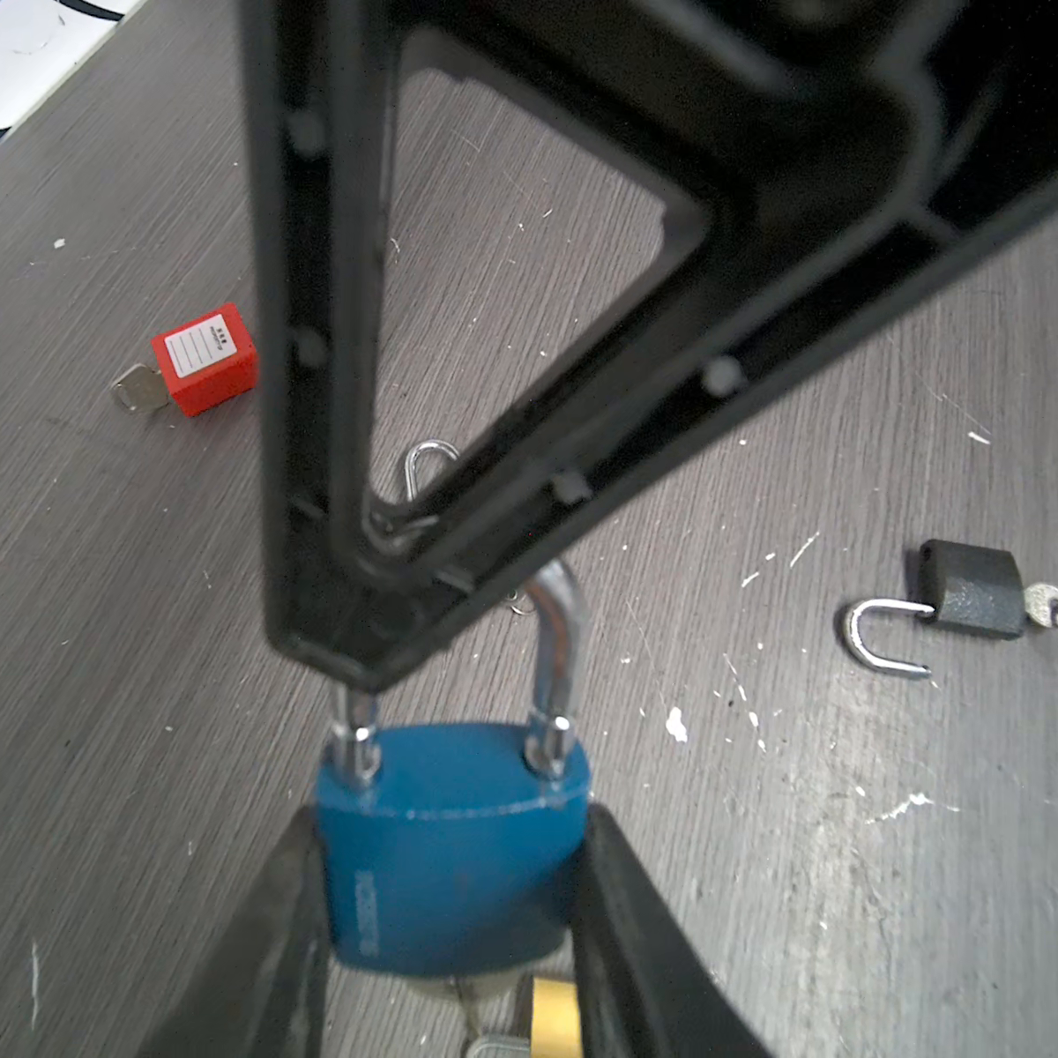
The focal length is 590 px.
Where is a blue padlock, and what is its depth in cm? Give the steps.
Pixel: (451, 806)
Opposite edges: (319, 773), (588, 767)
Apparent size = sqrt((588 - 319)^2 + (773 - 767)^2) = 269 px
True size: about 3.7 cm
Depth = focal length * true size / apparent size = 590 * 3.7 / 269 = 8.1 cm
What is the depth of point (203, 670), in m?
0.25
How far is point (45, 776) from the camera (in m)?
0.23
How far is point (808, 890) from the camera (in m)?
0.20
